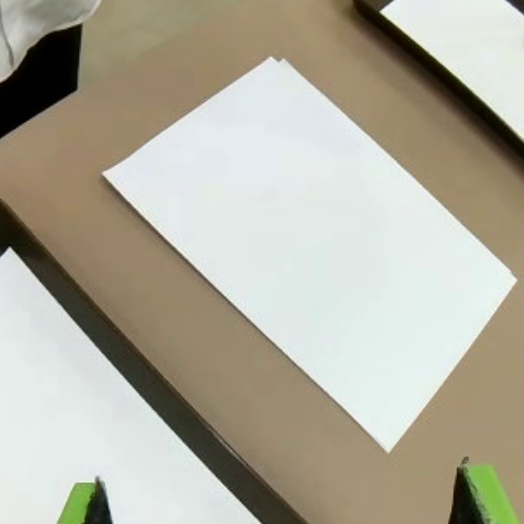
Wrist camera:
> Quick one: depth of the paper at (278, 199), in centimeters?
49.7 cm
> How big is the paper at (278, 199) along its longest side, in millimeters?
300 mm
